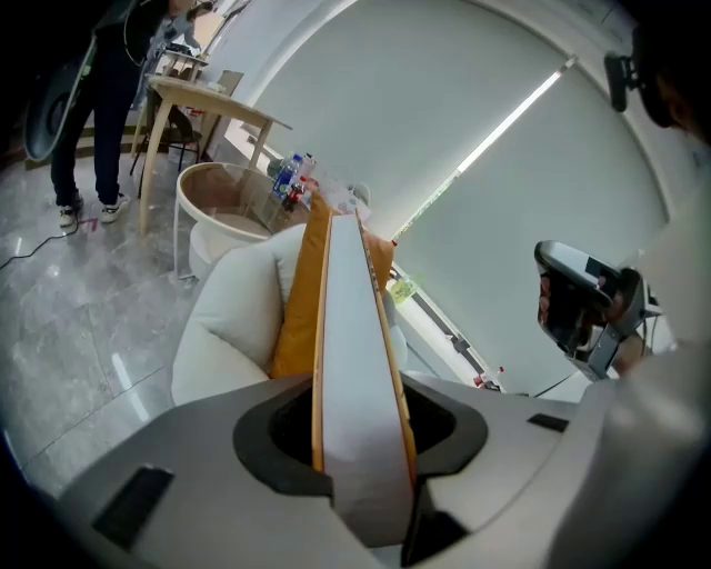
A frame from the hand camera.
point (x=400, y=157) camera distance:
79 centimeters
point (x=428, y=289) distance from viewpoint:
93 centimeters
estimated depth of point (x=450, y=229):
81 centimeters
point (x=387, y=296) distance from viewpoint:
78 centimeters
distance from camera to point (x=417, y=301):
108 centimeters
